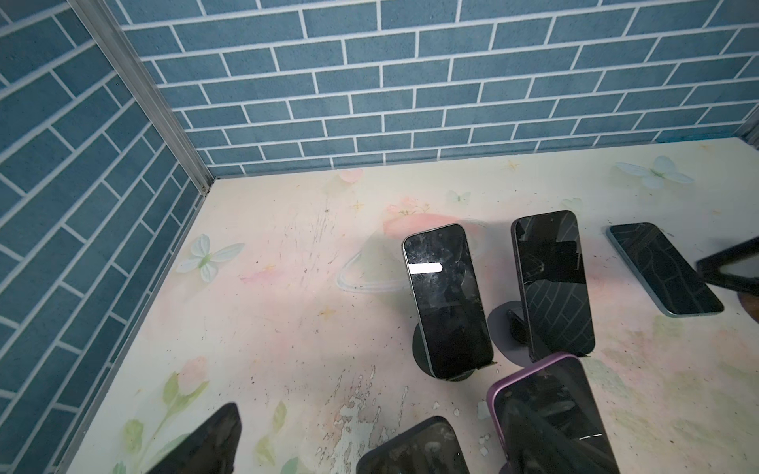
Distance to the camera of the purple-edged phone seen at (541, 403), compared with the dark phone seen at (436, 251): closer.
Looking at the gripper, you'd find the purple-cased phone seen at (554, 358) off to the right in this shot.
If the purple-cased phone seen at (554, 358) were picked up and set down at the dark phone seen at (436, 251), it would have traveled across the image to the left.
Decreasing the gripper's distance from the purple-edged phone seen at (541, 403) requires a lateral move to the right.
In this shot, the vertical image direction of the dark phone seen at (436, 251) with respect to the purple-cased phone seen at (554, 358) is up.
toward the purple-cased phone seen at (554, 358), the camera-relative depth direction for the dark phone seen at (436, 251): closer
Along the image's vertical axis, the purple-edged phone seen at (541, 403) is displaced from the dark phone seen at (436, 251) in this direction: down.
